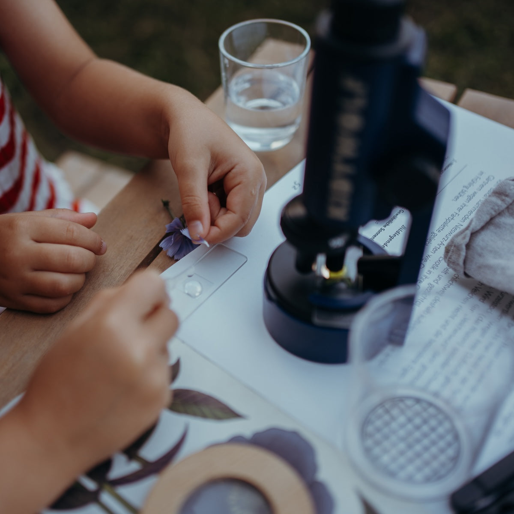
[INFO] the drinking glass @ (264, 80) size along longest axis: 10.1 centimetres
[INFO] the glass rim @ (270, 65) max extent: 6.9 centimetres
[INFO] the drinking glass @ (264, 80)/the microscope base @ (303, 314) closer to camera: the microscope base
[INFO] width of the drinking glass @ (264, 80): 6.3 centimetres
[INFO] the drinking glass @ (264, 80) → the microscope base @ (303, 314) length: 22.8 centimetres
